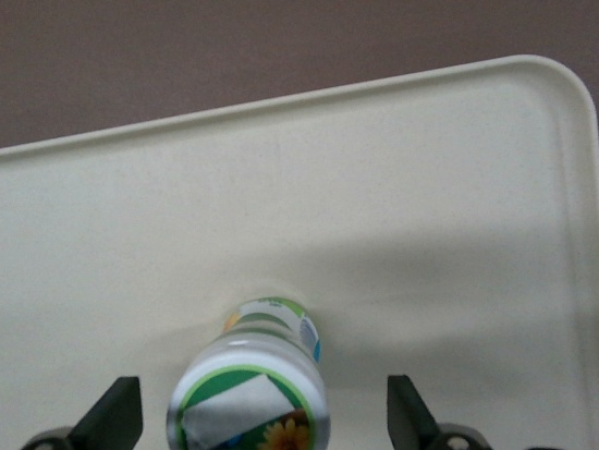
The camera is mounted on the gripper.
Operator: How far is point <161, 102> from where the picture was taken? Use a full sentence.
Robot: Along the camera's viewing axis, point <161, 102> is 214 mm out.
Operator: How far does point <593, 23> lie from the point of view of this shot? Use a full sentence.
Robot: Looking through the camera, point <593, 23> is about 206 mm away.
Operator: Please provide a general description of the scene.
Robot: A white container with green labelling and a flower picture on its lid stands on a cream tray with a raised rim and a rounded corner. Two black gripper fingers are visible at the bottom of the image, one on either side of the container. A plain brownish surface can be seen beyond the tray.
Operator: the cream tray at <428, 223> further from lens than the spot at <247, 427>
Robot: Yes
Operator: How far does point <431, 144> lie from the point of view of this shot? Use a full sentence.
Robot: From where the picture was taken, point <431, 144> is about 210 mm away.
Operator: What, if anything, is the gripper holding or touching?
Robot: Nothing; its fingers are open.
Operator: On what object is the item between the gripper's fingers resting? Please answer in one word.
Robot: Tray
